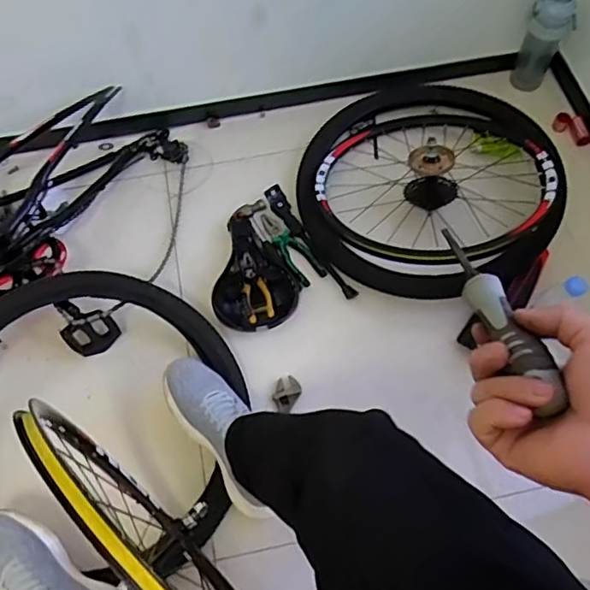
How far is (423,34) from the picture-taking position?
4.040 feet

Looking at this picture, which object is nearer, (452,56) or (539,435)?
(539,435)

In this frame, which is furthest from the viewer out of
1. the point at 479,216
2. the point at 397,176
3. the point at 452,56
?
the point at 452,56

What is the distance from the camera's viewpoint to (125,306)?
1061mm

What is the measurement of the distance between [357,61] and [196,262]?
1.889 feet

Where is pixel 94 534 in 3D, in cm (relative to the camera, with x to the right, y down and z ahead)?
(-16.6, 19.9, 47.5)

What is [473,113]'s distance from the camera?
120.3 cm

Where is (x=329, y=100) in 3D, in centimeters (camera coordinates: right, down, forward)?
(7.8, -44.1, 129.7)

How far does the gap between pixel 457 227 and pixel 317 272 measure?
10.83 inches

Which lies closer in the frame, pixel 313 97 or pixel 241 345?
pixel 241 345

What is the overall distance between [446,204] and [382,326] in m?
0.259

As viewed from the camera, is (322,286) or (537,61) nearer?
(322,286)

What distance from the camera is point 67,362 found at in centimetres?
104.7

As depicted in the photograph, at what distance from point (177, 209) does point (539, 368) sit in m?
0.933

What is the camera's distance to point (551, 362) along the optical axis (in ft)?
1.250

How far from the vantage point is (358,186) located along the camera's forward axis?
1156 millimetres

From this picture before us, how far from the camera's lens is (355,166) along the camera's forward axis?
1206 millimetres

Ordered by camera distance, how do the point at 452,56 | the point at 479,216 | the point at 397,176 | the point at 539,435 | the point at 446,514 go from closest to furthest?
the point at 539,435 → the point at 446,514 → the point at 479,216 → the point at 397,176 → the point at 452,56

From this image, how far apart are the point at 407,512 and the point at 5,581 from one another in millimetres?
631

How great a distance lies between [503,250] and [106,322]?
72.0 centimetres

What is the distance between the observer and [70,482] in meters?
0.503

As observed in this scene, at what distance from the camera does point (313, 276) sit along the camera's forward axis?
111.3 cm

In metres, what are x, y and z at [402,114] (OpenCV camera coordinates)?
(0.234, -0.395, 1.250)
